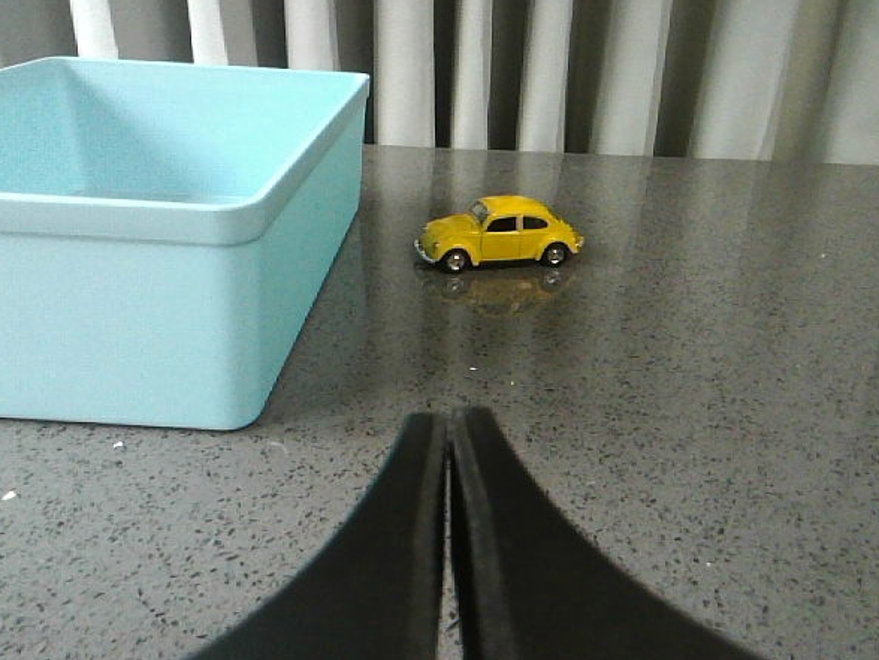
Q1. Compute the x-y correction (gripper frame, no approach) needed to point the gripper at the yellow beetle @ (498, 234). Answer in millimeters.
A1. right 27 mm; down 67 mm

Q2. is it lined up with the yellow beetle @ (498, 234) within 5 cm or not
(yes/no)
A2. no

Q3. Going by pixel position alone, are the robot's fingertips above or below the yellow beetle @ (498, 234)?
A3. below

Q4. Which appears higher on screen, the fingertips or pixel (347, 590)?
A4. the fingertips

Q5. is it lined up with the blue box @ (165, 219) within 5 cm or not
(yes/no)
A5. no

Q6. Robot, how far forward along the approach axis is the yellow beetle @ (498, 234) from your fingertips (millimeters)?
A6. roughly 350 mm

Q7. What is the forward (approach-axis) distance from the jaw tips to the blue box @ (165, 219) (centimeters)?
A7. roughly 15.6 cm

